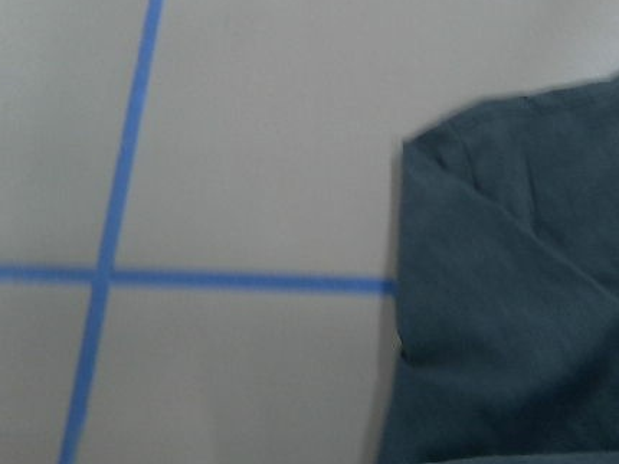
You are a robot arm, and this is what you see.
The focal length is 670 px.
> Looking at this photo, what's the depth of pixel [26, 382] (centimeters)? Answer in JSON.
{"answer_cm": 37.5}
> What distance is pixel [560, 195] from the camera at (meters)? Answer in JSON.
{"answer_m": 0.384}
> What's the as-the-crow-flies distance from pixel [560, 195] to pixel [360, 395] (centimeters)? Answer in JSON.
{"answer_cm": 16.4}
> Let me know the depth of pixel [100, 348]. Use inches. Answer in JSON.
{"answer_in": 14.9}
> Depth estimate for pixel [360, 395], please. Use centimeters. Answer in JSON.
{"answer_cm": 35.7}
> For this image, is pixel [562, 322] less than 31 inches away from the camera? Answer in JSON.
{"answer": true}
